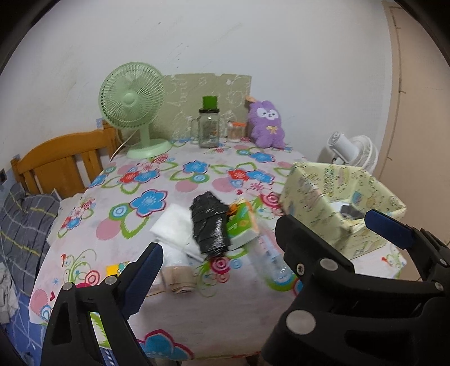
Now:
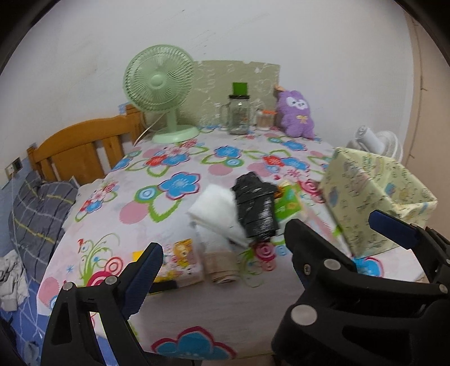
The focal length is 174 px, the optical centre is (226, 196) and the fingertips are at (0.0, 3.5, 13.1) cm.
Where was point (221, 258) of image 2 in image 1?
[179, 272]
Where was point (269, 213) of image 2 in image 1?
[219, 231]
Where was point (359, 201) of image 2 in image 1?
[311, 216]
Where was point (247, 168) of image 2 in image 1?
[212, 183]
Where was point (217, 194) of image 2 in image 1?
[176, 213]
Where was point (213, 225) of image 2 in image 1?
[172, 242]
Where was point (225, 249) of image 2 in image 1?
[183, 263]
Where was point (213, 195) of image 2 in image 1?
[172, 214]
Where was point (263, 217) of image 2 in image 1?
[215, 235]
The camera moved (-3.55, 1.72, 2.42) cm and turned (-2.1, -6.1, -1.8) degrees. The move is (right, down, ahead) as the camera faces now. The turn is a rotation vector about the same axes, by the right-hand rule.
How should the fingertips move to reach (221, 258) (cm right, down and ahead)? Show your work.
In image 1: (179, 272)
Lens distortion: too large to triangulate
Estimated depth ~ 18.1 cm
Right of the camera ~ -0.6 cm
Down from the camera ~ 6.8 cm
From the fingertips = (right, down, depth) - fingertips = (-0.6, 6.8, 18.1) - (0.0, 3.5, 13.1) = (-0.6, 3.3, 5.0) cm
Is that point where the fingertips would close? no
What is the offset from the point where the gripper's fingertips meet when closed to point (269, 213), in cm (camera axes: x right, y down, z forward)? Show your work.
In image 1: (219, 231)
Lens distortion: small
Without the rotation = (219, 231) rotated by (2.1, 6.1, 1.8) degrees = (237, 224)
Disparity in x = 237 - 269 = -32 px
Pixels from centre = 237 - 226 = 11 px
Depth = (focal length * move right - pixels from centre * move ahead) / disparity = (174 * (-3.55) - 11 * 2.42) / (-32) = (-617.7 - 26.62) / (-32) = -644.32 / (-32) = 20.1 cm
Right of the camera = (x - centre x) * depth / focal length = (269 - 226) * 20.1 / 174 = 5.0 cm
Down from the camera = (y - centre y) * depth / focal length = (213 - 196) * 20.1 / 174 = 2.0 cm
From the fingertips = (right, down, depth) - fingertips = (5.0, 2.0, 20.1) - (0.0, 3.5, 13.1) = (5.0, -1.5, 7.0) cm
Is that point where the fingertips would close? no
